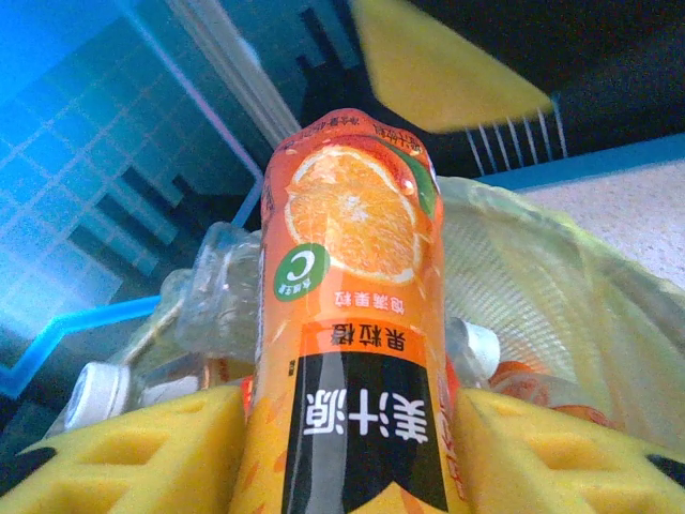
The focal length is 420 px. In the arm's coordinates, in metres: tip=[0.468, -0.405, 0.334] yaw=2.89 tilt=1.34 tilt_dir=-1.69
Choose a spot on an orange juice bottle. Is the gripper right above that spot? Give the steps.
Orange juice bottle: pixel (348, 427)
Where the gripper would land: (348, 409)
Offset right in the picture ≈ 0.008 m
Offset up in the picture ≈ -0.012 m
Picture right, in the arm's axes = (cos(yaw), sin(yaw)) = (cos(2.89), sin(2.89)) = (-0.969, 0.249)
Picture up, in the arm's axes = (-sin(yaw), cos(yaw)) = (-0.249, -0.969)
Move = offset right · picture right + offset up · picture up = 0.008 · (-0.969, 0.249) + (-0.012) · (-0.249, -0.969) = (-0.005, 0.014) m
Target = tip + move = (0.468, -0.405) + (-0.005, 0.014) = (0.463, -0.391) m
Distance to move = √((-0.005)² + 0.014²) = 0.015 m
Lined up (within 0.02 m)? 0.015 < 0.02, so yes
